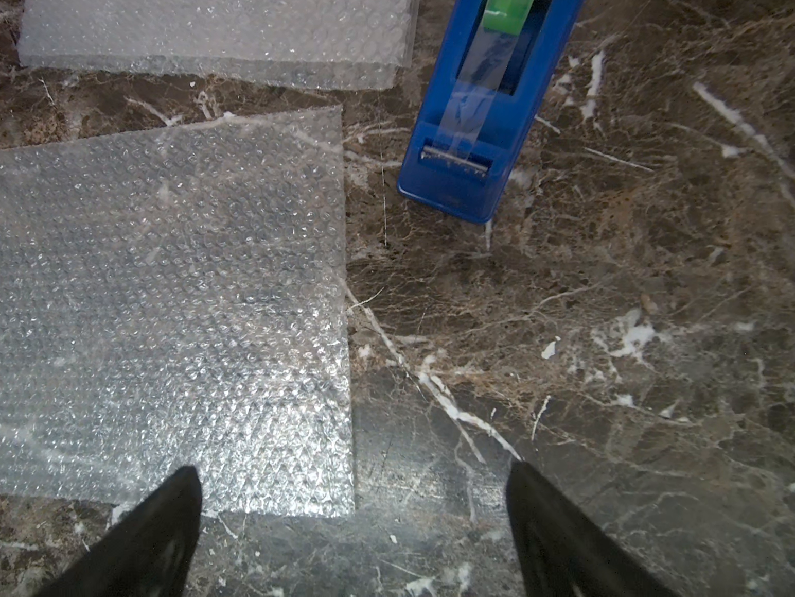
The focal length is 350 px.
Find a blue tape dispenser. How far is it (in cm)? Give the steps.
Location: (476, 139)
Opposite edges: (436, 62), (540, 105)
Apparent size = sqrt((540 - 436)^2 + (105 - 62)^2) = 113 px
Actual size: about 5.5 cm
Depth = focal length * actual size / apparent size = 350 * 5.5 / 113 = 17.0 cm
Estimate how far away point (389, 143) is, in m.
0.231
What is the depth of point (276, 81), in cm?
24.2
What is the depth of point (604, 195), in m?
0.208
